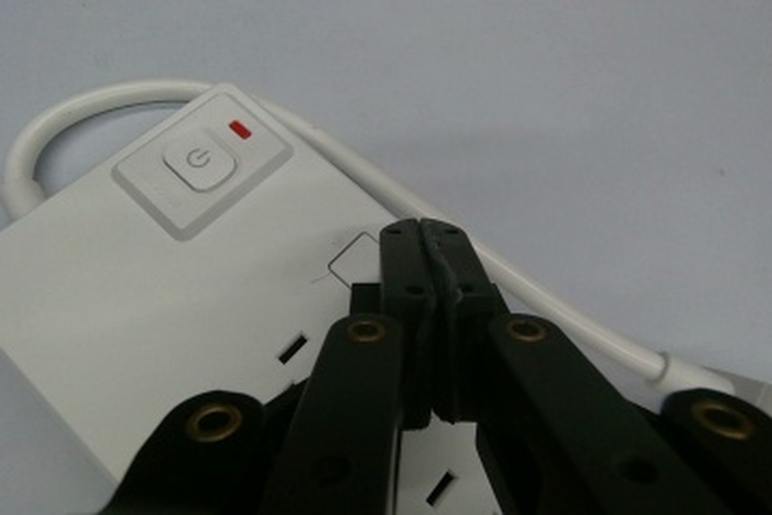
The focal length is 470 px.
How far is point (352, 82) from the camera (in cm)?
16.8
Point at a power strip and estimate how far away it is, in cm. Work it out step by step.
Pixel: (157, 295)
Endpoints: (34, 386), (342, 175)
Apparent size = sqrt((342 - 34)^2 + (386 - 175)^2) = 373 px
True size: about 8.4 cm
Depth = focal length * true size / apparent size = 470 * 8.4 / 373 = 10.6 cm
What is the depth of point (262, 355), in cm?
10.5
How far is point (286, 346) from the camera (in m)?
0.11
